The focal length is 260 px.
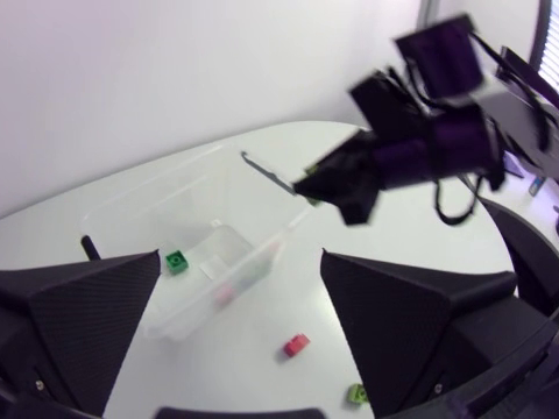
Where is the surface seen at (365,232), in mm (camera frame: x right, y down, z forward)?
(193, 52, 570)

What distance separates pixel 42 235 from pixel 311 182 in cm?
57.4

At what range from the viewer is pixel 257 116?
0.774 m

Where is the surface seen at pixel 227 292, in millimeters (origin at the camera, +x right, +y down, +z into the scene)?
(-64, 108, 325)

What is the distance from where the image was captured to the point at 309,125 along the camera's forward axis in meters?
0.849

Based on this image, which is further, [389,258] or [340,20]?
[340,20]

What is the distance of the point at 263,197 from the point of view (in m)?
0.441

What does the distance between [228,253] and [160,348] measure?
21.6 cm

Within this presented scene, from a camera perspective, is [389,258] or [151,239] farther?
[389,258]

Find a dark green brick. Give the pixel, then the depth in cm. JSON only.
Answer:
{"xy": [178, 262], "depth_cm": 43.0}

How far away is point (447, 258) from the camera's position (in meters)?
0.551

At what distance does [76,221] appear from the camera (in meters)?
0.451

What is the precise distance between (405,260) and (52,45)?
33.30 inches

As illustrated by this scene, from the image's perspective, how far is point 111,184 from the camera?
541mm

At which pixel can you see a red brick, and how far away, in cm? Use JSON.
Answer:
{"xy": [294, 345], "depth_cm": 35.7}

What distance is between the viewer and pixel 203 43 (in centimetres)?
49.8

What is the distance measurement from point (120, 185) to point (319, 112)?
74.5cm

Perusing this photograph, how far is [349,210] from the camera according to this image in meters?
0.186

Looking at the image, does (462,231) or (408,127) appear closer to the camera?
(408,127)
